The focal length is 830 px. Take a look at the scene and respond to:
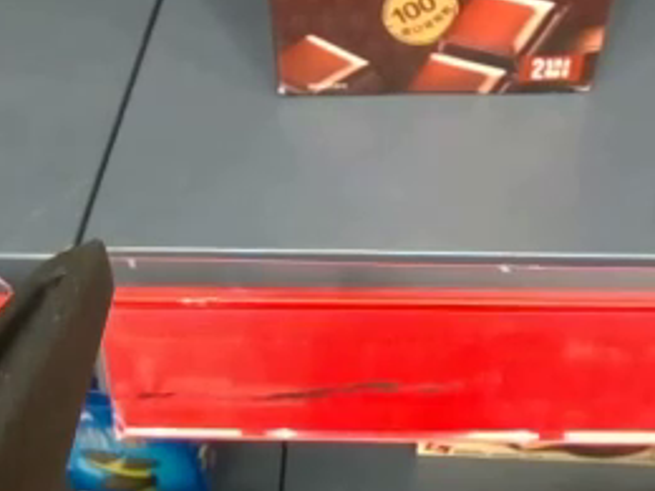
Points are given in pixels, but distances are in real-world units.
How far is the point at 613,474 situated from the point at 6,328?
540mm

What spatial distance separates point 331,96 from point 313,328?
0.076 m

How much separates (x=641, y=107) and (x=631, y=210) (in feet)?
0.135

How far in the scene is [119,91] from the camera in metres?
0.244

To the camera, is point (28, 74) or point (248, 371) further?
point (28, 74)

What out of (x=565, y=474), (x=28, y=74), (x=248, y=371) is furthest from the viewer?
(x=565, y=474)

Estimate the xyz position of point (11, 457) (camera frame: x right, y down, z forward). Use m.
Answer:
(-0.034, 0.023, 0.089)

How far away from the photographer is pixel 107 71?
251 millimetres

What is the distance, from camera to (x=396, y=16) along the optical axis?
21.6cm

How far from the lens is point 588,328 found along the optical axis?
0.185 metres

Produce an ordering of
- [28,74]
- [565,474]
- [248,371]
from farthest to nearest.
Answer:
[565,474] > [28,74] > [248,371]

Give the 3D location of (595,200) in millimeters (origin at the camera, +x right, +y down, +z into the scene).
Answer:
(67, -11, 203)

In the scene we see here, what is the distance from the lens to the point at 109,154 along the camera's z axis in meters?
0.226

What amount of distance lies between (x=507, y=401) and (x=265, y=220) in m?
0.074

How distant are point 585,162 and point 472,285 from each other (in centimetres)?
5.0

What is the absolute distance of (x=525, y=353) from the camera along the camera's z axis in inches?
7.43

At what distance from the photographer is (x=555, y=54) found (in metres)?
0.222

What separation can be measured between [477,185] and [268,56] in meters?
0.081

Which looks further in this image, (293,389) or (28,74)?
(28,74)

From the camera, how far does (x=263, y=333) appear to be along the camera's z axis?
0.631ft

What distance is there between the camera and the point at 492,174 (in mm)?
211

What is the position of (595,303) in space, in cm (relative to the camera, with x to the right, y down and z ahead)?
(6.2, 1.3, 18.4)
